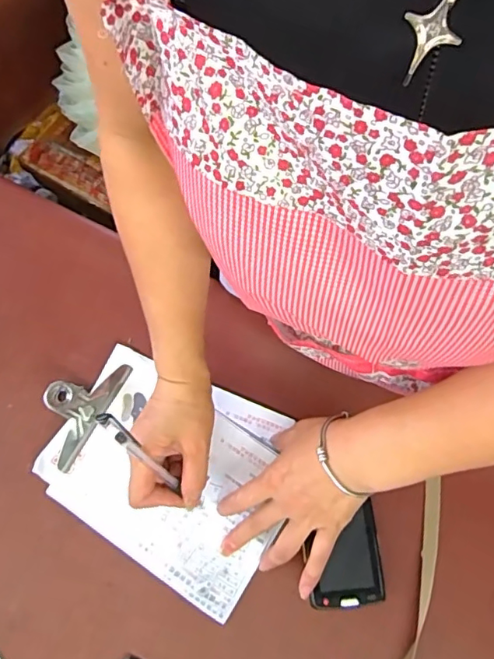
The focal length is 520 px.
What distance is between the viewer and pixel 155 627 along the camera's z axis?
1.588ft

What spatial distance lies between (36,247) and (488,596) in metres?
0.59

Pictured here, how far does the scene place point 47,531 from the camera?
20.17 inches

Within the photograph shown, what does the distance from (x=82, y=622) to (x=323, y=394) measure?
1.018ft

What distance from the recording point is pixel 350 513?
1.432ft

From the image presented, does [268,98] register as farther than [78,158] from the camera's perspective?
No

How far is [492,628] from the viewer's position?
1.542ft

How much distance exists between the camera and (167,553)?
1.636 feet

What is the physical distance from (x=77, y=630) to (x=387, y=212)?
47.2 cm

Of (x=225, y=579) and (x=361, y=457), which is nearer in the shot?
(x=361, y=457)

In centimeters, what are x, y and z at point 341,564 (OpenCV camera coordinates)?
(8.5, 21.0, 47.2)

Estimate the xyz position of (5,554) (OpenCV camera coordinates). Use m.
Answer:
(-0.225, 0.209, 0.505)

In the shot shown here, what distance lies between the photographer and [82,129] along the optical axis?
870mm

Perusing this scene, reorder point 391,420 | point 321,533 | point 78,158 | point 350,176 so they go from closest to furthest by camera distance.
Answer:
point 350,176, point 391,420, point 321,533, point 78,158

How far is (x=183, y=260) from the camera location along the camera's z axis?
0.44 metres

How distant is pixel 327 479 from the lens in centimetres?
42.1

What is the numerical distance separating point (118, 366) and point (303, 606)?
29.6cm

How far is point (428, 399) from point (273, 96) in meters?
0.25

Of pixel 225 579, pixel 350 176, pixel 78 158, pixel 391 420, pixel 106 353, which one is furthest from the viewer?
pixel 78 158

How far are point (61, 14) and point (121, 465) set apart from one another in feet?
2.46

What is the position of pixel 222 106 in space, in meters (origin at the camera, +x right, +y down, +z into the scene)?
(-0.009, -0.088, 0.201)

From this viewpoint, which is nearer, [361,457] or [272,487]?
[361,457]

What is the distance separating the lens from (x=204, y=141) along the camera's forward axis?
219 millimetres
